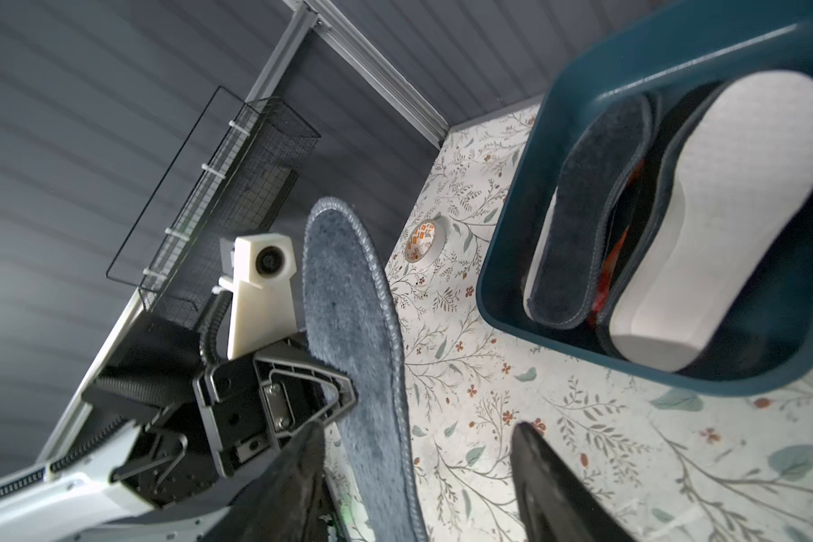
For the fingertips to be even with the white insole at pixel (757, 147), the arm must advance 18 centimeters.
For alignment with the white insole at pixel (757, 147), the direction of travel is right.
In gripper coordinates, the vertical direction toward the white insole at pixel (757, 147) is up.
